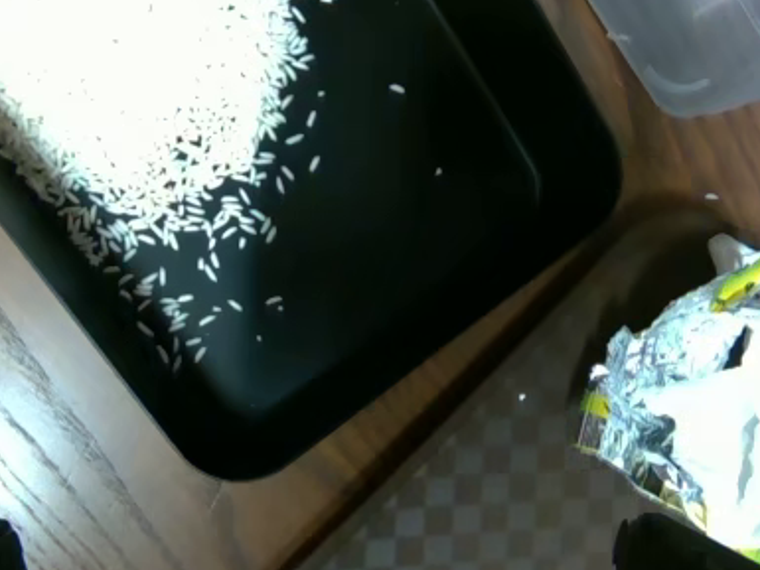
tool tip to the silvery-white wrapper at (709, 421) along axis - 5.5 inches
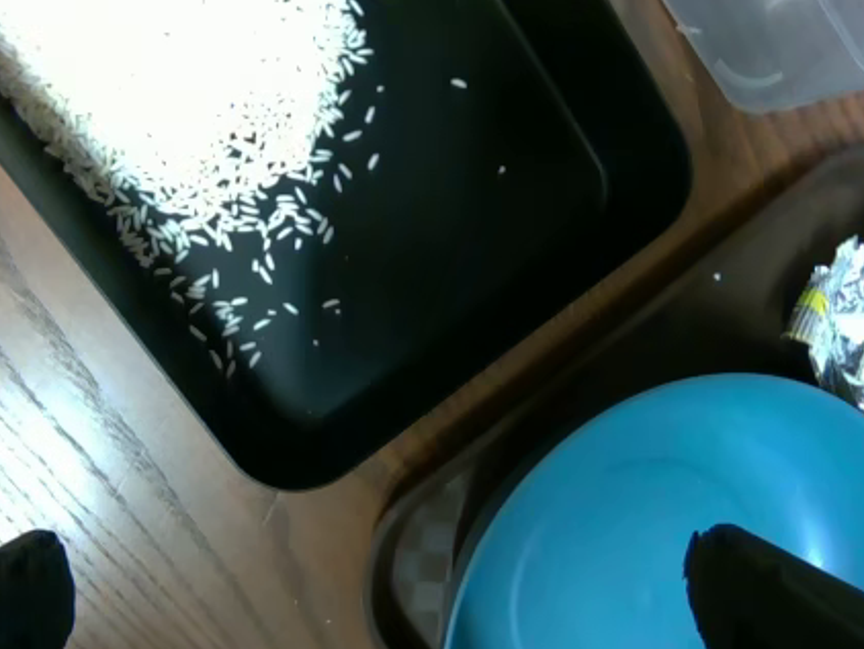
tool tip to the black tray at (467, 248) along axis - 6.8 inches
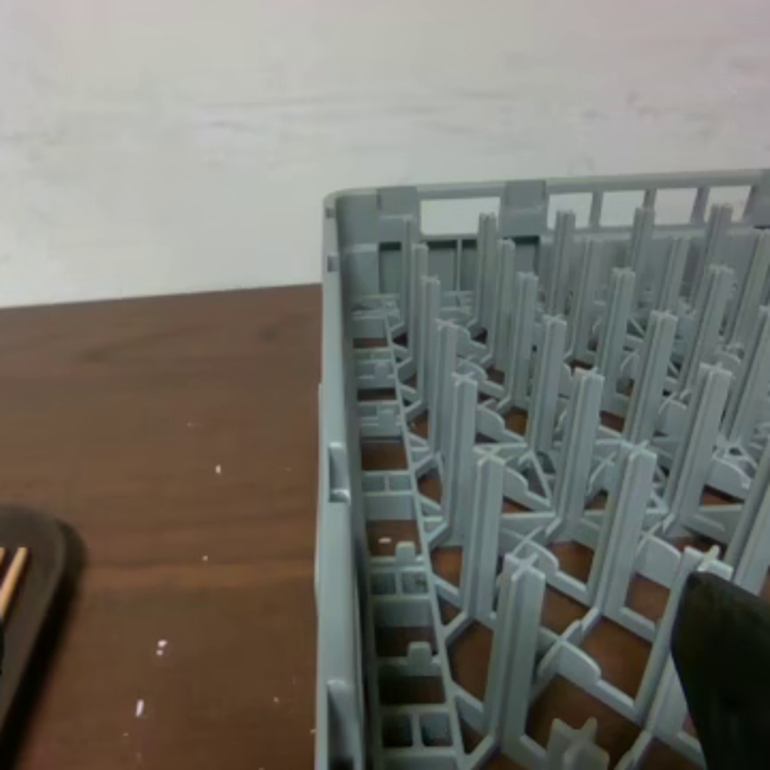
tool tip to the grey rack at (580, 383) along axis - 7.8 inches
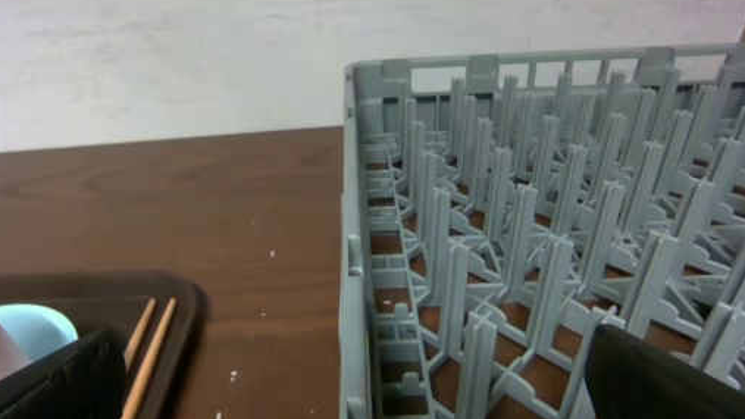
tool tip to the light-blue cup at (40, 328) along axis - 5.7 inches
